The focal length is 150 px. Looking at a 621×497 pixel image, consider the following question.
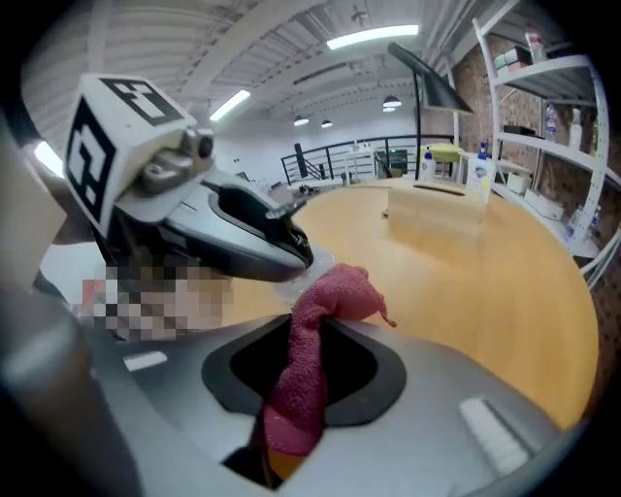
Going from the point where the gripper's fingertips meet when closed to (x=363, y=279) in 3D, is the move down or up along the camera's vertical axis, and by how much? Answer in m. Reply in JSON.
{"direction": "up", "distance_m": 0.023}

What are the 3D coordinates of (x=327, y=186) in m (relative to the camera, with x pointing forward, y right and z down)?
(3.357, 0.465, -1.348)

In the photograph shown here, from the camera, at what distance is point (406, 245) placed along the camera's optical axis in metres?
0.281

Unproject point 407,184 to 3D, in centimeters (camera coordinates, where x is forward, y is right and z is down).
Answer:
(33.5, 26.6, -15.7)

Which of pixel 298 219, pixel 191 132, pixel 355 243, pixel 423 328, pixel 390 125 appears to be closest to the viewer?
pixel 191 132

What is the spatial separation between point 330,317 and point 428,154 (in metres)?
0.666

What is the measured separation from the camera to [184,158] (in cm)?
7.1

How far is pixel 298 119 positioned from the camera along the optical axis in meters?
4.440

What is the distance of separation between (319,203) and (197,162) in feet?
1.797

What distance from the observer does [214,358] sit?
0.042m

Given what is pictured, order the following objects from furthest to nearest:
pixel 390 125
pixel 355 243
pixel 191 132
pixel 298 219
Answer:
1. pixel 390 125
2. pixel 298 219
3. pixel 355 243
4. pixel 191 132

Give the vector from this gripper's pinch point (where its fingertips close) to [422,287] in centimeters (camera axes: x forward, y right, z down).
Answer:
(9.0, 19.2, 2.0)

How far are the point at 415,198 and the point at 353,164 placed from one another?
3.298m

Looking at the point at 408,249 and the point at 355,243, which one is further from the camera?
the point at 355,243

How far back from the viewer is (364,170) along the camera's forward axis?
3.146m

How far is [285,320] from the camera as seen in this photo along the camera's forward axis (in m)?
0.090

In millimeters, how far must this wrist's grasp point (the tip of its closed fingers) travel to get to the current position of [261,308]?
177

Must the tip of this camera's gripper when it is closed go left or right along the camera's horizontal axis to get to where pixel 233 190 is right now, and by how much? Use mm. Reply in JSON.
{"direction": "left", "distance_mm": 57}

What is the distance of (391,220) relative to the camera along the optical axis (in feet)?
1.200

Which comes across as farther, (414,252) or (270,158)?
(270,158)

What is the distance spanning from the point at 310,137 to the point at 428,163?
18.725ft

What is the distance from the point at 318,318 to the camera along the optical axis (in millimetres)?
96

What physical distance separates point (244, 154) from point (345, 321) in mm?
5053

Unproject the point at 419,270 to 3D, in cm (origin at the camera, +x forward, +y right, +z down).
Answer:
(22.3, 20.0, 4.9)

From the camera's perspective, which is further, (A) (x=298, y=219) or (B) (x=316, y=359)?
(A) (x=298, y=219)

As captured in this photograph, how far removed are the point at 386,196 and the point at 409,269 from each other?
35.9 cm

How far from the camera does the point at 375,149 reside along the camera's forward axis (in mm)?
2170
